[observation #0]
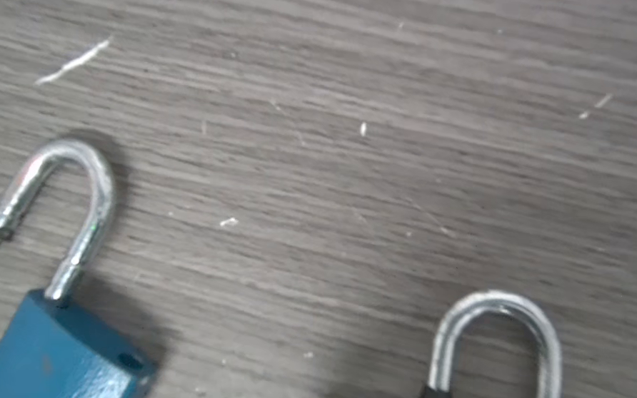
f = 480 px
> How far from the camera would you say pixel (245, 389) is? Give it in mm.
Somewhere near 126 mm.
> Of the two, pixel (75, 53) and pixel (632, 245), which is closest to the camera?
The closer one is pixel (632, 245).
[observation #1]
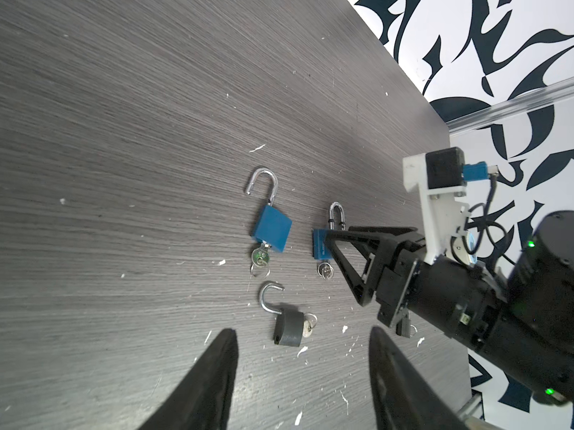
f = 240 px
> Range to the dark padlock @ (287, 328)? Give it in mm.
About 246 mm.
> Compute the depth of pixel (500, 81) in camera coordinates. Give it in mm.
Approximately 599 mm.
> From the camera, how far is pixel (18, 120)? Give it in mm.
About 153 mm from the camera.
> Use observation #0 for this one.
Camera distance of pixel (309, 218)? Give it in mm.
Estimated at 128 mm.
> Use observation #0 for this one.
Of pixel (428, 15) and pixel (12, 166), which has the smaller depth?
Pixel (428, 15) is closest.
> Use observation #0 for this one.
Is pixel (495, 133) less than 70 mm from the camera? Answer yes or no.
No
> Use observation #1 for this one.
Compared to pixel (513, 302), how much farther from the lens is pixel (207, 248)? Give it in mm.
60 mm behind.
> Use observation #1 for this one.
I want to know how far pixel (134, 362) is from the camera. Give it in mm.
It's 178 mm away.
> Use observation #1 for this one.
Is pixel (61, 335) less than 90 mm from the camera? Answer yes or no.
No
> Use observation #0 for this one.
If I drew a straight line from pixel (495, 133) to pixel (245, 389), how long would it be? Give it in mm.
My estimate is 90 mm.
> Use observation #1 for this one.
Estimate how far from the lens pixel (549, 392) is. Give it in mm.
Roughly 154 mm.
